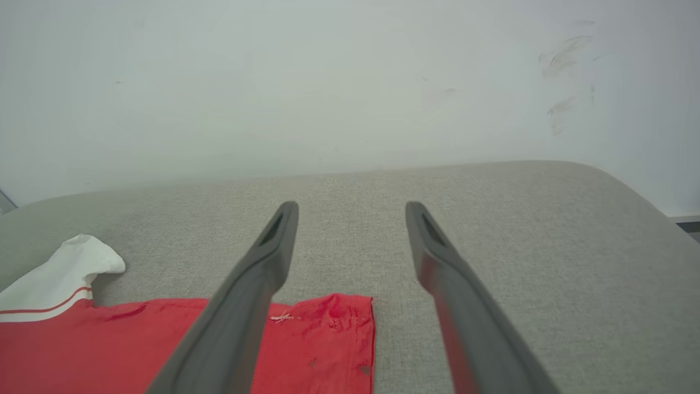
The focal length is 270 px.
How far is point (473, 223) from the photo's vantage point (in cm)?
30.0

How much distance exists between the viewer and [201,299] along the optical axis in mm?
248

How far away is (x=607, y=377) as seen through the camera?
17.4 cm

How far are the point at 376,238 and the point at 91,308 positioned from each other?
29.1cm

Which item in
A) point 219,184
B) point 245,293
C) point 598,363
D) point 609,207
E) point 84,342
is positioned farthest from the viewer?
point 219,184

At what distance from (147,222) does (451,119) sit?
539 mm

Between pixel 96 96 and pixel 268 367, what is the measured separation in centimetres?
68.1

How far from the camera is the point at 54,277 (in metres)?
0.302

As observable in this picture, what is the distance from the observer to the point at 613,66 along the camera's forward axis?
444 mm

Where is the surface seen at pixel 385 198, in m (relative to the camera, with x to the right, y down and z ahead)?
(0.046, 0.001, 0.356)

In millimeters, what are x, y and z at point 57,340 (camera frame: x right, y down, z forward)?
(-267, 132, 231)

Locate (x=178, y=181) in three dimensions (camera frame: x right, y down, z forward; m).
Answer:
(-0.419, -0.039, 0.655)

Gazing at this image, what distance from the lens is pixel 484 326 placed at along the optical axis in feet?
0.201

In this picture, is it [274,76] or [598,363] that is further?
[274,76]

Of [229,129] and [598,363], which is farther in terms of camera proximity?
[229,129]

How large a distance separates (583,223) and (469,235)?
12.6 cm

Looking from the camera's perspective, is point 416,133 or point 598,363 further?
point 416,133

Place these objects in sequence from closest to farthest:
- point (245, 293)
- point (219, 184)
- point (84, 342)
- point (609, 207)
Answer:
point (245, 293), point (84, 342), point (609, 207), point (219, 184)

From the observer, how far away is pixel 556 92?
477mm

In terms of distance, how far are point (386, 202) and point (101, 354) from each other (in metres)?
0.315

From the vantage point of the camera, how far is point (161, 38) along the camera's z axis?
0.475 m

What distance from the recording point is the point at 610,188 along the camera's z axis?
1.099 feet

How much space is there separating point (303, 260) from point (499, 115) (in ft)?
1.511
